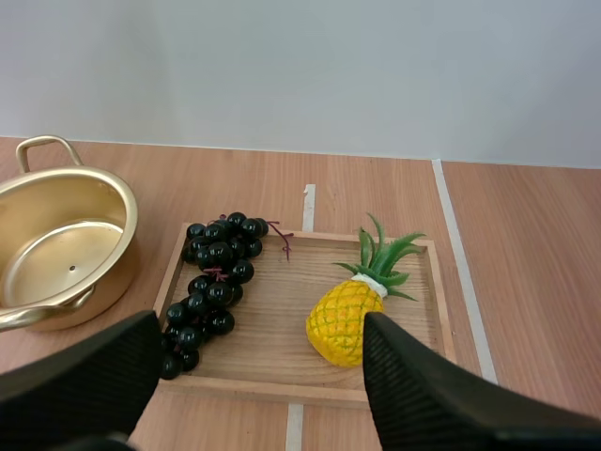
Operator: So how far away from us is the grapes at [211, 283] in this picture? I need it in cm.
Robot: 31.9 centimeters
Operator: What is the depth value of the wooden tray at [283, 324]? I need it in cm.
Robot: 33.1 centimeters
Operator: The spot at pixel [189, 160] is how far from the camera? I need it in cm.
Robot: 47.8 centimeters
